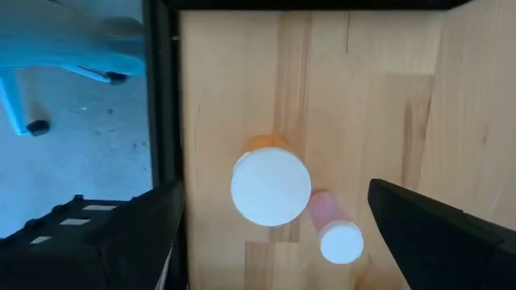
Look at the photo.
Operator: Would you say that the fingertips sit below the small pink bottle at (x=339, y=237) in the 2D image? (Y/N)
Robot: N
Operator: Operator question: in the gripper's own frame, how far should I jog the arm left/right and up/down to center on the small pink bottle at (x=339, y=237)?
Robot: right 3.8 centimeters; down 5.2 centimeters
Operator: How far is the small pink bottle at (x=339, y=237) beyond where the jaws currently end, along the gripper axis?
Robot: ~3.1 centimeters
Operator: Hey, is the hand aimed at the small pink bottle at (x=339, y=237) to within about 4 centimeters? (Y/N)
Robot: N
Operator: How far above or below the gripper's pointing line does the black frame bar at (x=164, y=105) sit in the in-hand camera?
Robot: up 1.1 centimeters
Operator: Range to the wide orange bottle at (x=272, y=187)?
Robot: ~14.5 centimeters
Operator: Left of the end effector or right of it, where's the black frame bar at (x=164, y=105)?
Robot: left
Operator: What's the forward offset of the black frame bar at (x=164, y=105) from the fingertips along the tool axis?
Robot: ~10.7 centimeters
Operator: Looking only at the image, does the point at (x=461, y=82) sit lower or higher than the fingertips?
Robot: higher
